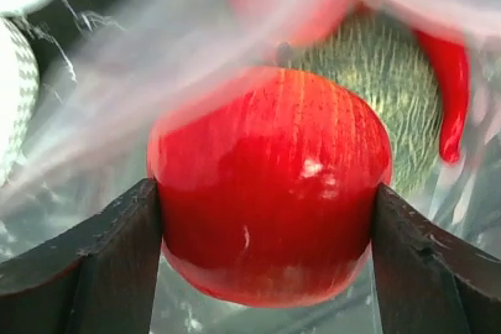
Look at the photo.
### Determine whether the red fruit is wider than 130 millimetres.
no

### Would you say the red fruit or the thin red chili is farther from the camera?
the thin red chili

